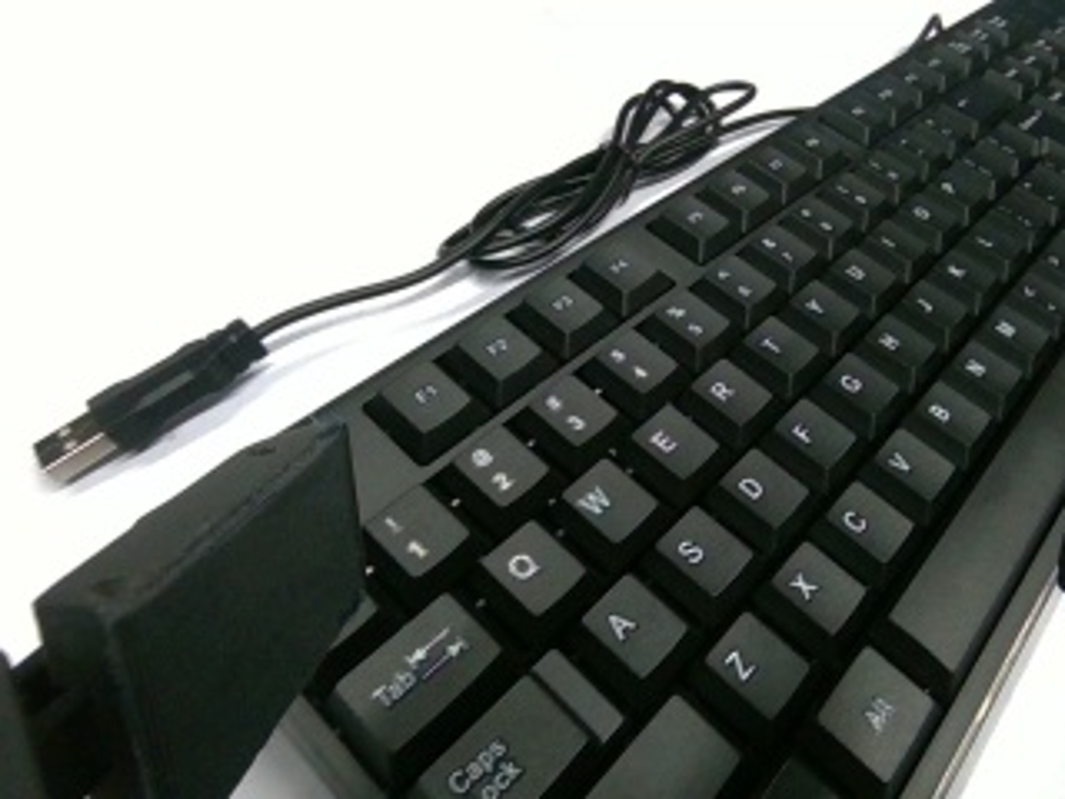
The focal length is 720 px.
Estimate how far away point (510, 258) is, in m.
0.189
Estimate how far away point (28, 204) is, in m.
0.188
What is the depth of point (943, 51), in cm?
26.8
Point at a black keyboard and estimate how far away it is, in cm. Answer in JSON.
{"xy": [717, 461], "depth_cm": 14.3}
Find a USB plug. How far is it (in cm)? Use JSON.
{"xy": [154, 401], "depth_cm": 14.6}
